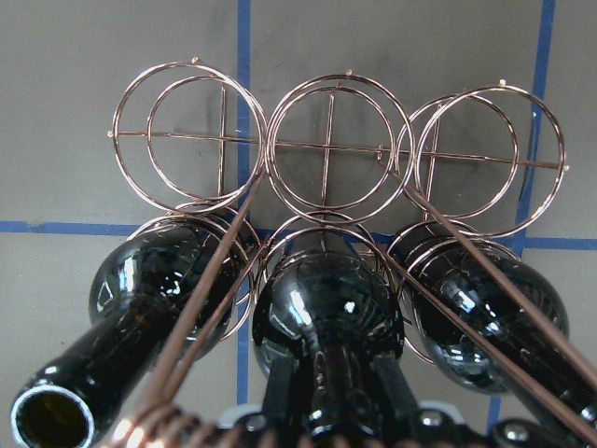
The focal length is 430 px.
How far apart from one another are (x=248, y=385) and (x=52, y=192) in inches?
9.65

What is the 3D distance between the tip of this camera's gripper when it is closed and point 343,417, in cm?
5.2

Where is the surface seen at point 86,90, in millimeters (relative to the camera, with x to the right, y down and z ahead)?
(-179, -107, 352)

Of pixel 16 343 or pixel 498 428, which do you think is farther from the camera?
pixel 16 343

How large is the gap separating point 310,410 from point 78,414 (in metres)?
0.07

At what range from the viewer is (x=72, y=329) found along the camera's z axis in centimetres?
39.6

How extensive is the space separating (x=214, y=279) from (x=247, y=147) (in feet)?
0.58

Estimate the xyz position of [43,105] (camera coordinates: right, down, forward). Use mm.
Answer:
(-216, -95, 355)

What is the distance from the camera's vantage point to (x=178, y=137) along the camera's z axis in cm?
36.0

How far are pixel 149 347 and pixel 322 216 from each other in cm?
22.2

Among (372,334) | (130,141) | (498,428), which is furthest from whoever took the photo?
(130,141)

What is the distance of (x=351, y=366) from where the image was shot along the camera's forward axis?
0.438ft

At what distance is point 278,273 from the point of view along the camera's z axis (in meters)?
0.21

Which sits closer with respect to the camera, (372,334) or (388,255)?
(372,334)

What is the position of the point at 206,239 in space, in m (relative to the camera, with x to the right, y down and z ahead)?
(-0.053, 0.010, 0.234)

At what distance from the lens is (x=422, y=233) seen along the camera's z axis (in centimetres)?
31.1

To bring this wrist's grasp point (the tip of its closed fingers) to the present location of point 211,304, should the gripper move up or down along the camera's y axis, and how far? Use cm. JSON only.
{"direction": "up", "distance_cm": 2.0}

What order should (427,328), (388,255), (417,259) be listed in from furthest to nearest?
(388,255)
(417,259)
(427,328)

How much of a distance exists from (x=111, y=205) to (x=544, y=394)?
34.2 cm

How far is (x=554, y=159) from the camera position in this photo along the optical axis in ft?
1.18

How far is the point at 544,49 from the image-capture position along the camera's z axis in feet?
1.12

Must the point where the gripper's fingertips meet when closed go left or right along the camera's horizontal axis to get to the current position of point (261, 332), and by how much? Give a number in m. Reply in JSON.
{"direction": "left", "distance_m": 0.029}

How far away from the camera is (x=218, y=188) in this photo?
0.36m

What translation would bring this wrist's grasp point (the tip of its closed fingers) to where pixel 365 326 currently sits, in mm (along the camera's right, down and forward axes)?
(14, -18, 14)

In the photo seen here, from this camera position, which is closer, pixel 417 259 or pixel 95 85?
pixel 417 259

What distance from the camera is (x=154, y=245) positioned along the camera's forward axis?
0.21 m

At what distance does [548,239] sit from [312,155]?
0.22 m
